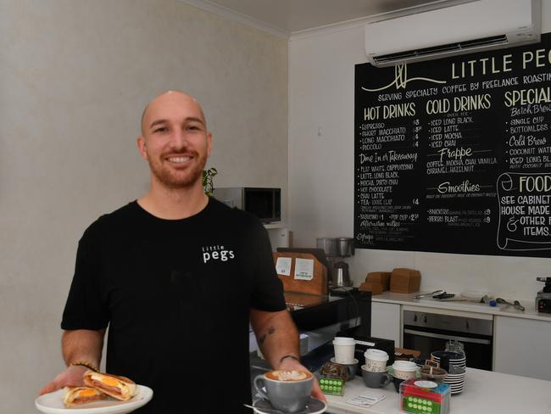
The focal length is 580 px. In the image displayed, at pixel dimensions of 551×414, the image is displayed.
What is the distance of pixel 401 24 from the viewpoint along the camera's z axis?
13.7 ft

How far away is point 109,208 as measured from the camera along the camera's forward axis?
3590 millimetres

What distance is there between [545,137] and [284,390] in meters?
3.32

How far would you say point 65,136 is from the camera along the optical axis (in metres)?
3.33

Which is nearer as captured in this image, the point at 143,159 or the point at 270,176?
the point at 143,159

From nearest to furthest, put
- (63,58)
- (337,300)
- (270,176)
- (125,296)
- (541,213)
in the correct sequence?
1. (125,296)
2. (337,300)
3. (63,58)
4. (541,213)
5. (270,176)

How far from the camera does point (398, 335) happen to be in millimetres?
4031

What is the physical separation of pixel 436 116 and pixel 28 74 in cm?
282

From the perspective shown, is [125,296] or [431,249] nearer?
[125,296]

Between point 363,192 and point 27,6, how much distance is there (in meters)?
2.76

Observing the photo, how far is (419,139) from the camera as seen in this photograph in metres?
4.43

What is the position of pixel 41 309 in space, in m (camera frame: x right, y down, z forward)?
(-1.30, 0.57, 3.21)

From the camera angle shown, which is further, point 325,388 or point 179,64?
point 179,64

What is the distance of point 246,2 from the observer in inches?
167

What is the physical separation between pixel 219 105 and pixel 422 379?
278 cm

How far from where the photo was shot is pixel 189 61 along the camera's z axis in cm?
413

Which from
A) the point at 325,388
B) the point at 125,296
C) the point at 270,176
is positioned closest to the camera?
the point at 125,296

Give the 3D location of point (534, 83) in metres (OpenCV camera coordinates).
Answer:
(1.76, -0.84, 3.94)

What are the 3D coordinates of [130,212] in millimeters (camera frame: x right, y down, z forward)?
(-368, 14, 1477)

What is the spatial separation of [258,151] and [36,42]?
203 centimetres

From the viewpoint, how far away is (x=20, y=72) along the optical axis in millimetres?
3115

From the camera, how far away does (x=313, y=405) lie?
4.30ft

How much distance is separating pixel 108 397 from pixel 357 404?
1205 millimetres
